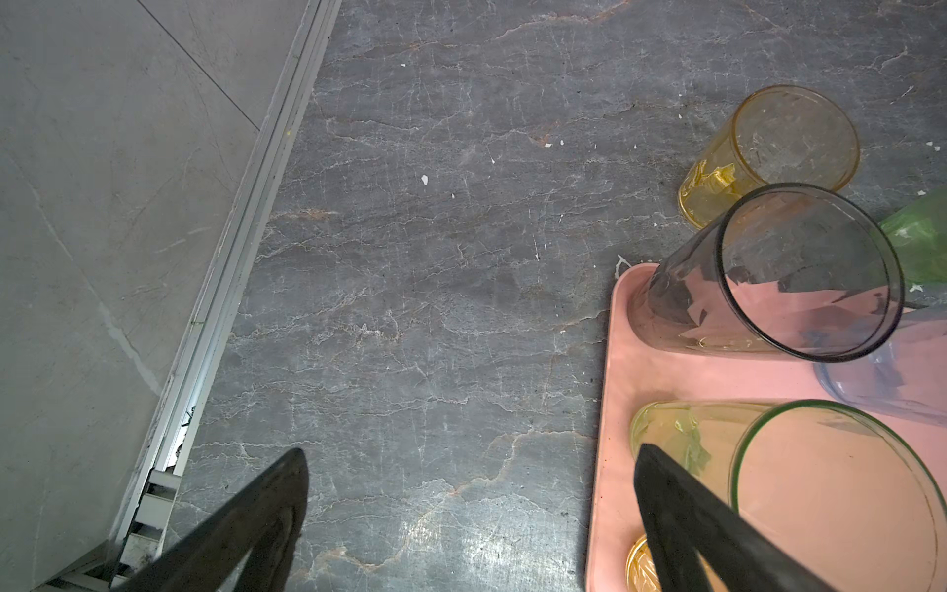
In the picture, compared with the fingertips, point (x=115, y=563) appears lower.
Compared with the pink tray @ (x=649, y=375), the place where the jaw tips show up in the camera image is lower.
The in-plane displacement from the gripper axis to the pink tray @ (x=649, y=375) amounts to 152 millimeters right and 104 millimeters down.
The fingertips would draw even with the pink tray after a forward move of 154 millimeters.
